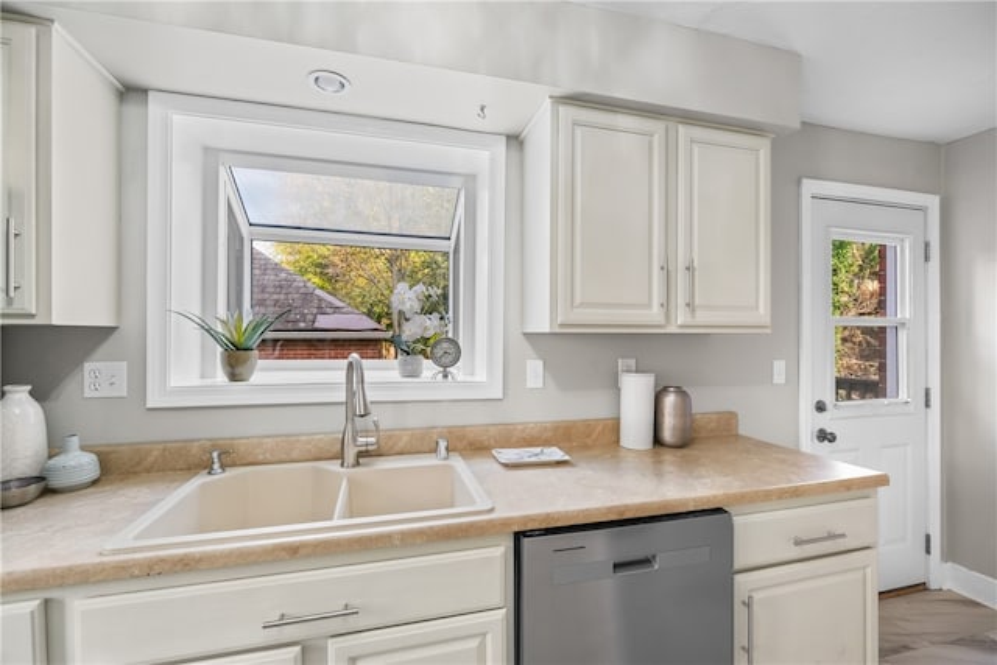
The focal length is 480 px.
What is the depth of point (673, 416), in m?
1.78
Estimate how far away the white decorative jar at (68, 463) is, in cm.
129.0
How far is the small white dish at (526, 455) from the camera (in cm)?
160.3
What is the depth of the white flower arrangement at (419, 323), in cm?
189.3
